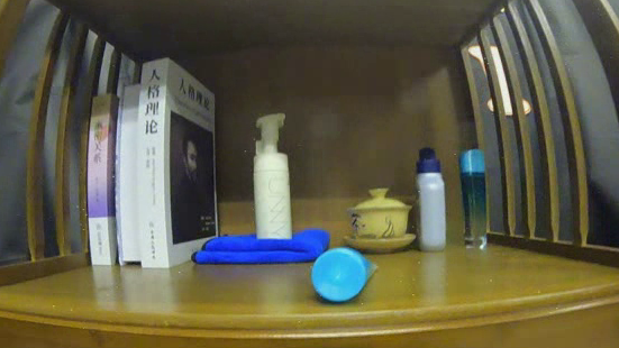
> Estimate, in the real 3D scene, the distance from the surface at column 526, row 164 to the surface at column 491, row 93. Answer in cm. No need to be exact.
14 centimeters
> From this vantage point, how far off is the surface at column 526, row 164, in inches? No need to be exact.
15 inches
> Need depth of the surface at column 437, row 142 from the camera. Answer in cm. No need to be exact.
55 centimeters
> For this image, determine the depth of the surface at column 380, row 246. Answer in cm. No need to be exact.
41 centimeters
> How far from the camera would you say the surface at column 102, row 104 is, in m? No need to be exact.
0.41 meters
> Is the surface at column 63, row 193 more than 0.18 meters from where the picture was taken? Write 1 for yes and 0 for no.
1
